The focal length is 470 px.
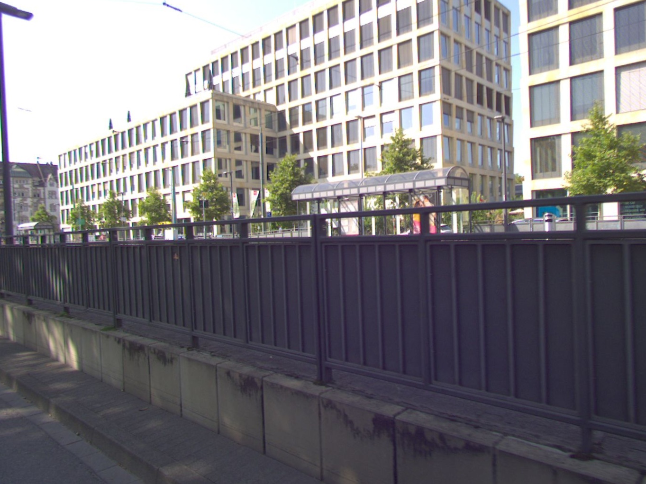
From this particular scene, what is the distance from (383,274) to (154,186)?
65.8m

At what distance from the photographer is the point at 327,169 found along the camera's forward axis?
62593 mm

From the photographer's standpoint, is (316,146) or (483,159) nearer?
(483,159)

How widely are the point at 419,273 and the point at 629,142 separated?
17041 millimetres

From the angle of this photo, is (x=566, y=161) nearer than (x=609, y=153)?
No

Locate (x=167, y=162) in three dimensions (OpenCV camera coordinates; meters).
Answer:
(-22.61, -11.32, 70.13)

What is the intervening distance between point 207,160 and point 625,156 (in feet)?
165

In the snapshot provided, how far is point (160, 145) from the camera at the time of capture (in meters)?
71.3

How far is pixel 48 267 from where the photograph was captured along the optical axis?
6.02m

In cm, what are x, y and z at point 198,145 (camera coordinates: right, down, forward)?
(-1664, -1264, 6421)

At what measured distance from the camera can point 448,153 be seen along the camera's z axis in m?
52.7

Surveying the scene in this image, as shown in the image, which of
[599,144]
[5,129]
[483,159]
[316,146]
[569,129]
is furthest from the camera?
[316,146]

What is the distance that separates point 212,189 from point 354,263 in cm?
3745

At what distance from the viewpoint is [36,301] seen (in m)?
6.71

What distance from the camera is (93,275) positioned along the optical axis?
5002 millimetres

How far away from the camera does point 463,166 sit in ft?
180

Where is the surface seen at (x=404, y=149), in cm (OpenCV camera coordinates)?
(586, -644, 3365)

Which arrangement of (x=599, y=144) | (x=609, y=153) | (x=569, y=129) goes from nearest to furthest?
(x=609, y=153), (x=599, y=144), (x=569, y=129)

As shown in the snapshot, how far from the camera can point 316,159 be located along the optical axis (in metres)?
64.2

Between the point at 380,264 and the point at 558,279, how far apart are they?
6.06m

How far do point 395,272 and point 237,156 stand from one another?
5371cm

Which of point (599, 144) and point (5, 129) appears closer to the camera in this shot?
point (5, 129)

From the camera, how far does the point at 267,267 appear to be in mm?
20005
